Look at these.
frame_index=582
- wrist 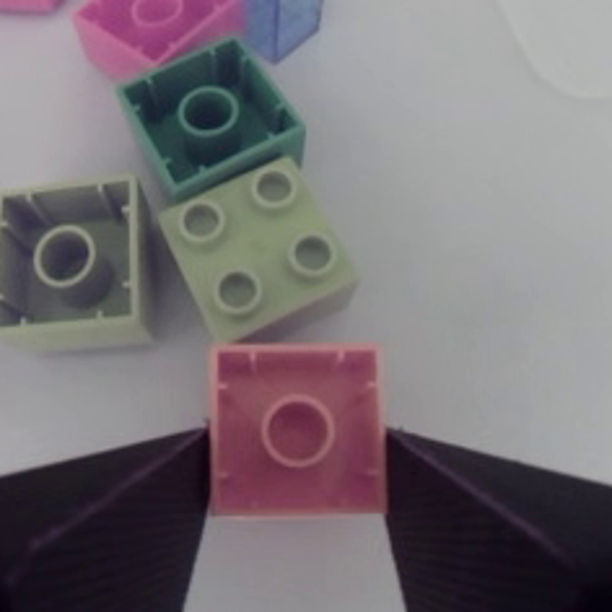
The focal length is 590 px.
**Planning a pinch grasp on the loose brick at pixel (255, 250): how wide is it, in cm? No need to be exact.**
3 cm

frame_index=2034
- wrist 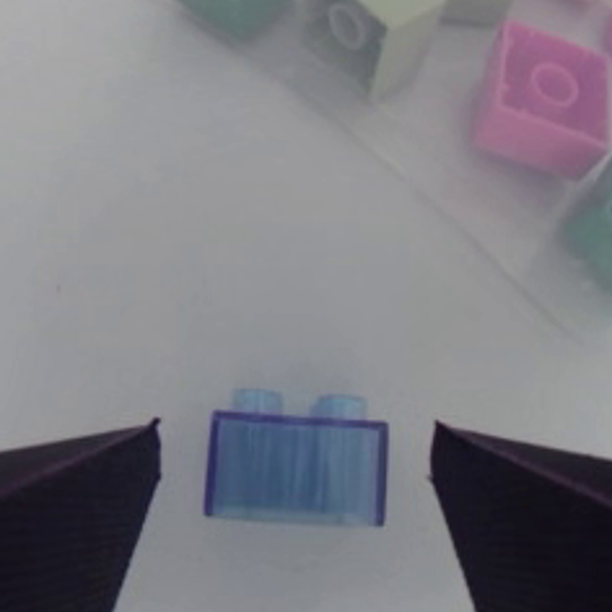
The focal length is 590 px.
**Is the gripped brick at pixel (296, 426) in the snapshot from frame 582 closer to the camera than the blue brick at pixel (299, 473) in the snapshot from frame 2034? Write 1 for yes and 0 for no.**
0

